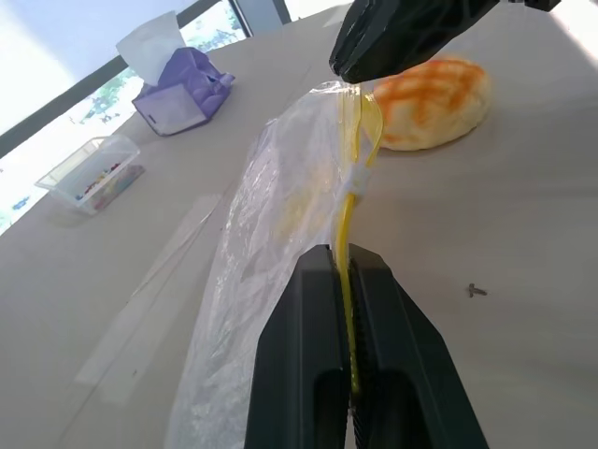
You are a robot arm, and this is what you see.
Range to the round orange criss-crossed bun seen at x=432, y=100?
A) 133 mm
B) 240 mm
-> B
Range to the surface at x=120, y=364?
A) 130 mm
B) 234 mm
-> B
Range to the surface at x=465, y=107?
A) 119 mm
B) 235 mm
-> B
